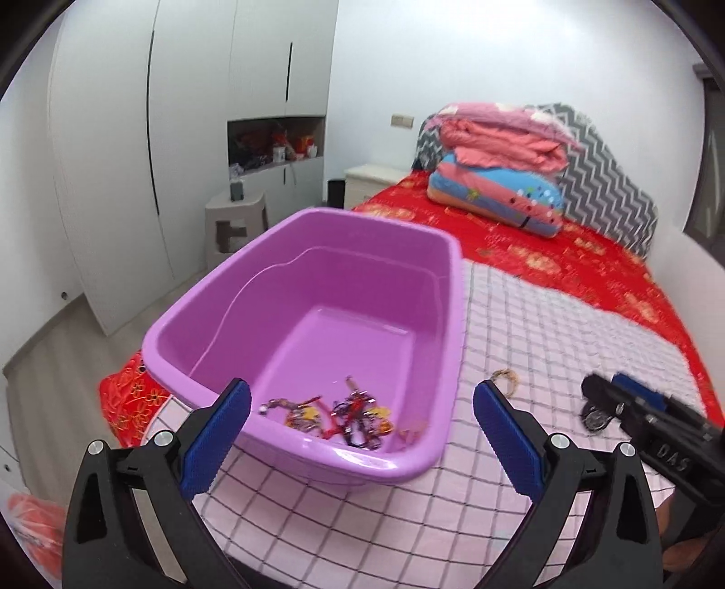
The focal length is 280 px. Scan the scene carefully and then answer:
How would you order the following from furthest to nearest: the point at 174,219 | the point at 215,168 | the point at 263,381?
the point at 215,168
the point at 174,219
the point at 263,381

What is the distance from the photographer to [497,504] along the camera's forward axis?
25.3cm

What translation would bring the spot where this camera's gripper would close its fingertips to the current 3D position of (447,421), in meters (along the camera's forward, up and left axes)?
(0.027, -0.039, -0.053)

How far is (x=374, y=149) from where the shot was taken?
6.464ft

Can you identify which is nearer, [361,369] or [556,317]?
[361,369]

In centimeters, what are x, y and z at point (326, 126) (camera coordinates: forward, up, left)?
(200.2, 149.4, 30.7)

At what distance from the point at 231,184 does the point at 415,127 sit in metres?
1.384

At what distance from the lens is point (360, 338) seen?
0.468m

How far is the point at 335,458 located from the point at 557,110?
2024 mm

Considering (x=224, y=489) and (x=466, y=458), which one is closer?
(x=224, y=489)

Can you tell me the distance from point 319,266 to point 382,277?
0.110 metres

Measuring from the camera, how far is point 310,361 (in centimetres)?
41.7

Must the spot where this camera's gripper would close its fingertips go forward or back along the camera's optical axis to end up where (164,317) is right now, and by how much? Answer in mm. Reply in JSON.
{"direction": "forward", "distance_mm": 73}

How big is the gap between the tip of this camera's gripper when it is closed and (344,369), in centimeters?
29.1

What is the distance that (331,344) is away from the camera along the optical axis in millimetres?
449

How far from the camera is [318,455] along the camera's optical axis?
0.135 m

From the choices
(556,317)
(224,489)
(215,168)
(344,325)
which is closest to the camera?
(224,489)

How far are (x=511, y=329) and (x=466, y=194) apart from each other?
74.7cm

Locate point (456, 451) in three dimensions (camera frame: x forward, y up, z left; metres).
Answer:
(0.312, -0.195, -0.121)

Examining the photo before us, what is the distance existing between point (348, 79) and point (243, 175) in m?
1.170

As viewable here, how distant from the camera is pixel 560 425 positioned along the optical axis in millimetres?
342

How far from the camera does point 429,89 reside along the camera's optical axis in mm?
1515

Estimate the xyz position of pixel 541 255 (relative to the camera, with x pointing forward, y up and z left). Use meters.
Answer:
(0.890, 0.179, -0.676)

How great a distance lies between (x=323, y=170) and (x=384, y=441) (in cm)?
237.5

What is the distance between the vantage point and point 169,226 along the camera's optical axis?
45.49 inches

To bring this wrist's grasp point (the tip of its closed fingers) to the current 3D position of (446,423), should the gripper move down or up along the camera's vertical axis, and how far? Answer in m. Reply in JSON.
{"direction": "down", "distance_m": 0.040}

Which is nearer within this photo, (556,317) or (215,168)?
(556,317)
